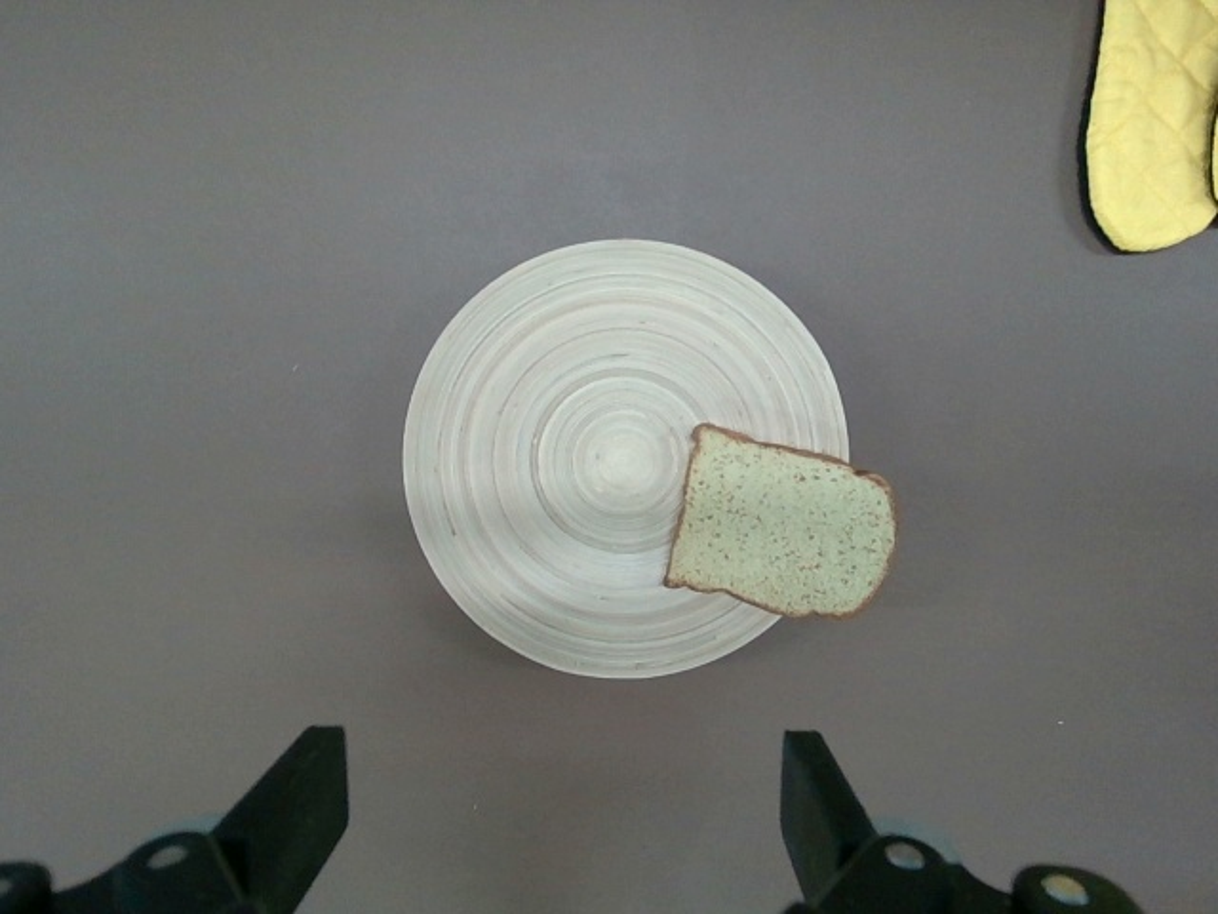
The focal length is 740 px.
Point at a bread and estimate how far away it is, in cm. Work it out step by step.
Location: (785, 528)
Edge pixels: (683, 504), (892, 555)
Size in pixels = √((892 − 683)² + (555 − 504)²) = 215 px
Real size ≈ 13.9 cm
Distance from the camera = focal length × real size ÷ size in pixels = 740 × 13.9 ÷ 215 = 47.8 cm
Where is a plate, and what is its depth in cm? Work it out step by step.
Location: (560, 398)
Edge pixels: (529, 656), (704, 254)
Size in pixels = √((704 − 529)² + (656 − 254)²) = 438 px
Real size ≈ 29.8 cm
Distance from the camera = focal length × real size ÷ size in pixels = 740 × 29.8 ÷ 438 = 50.3 cm
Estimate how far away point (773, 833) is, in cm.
57.9
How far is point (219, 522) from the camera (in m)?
0.540
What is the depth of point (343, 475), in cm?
53.6
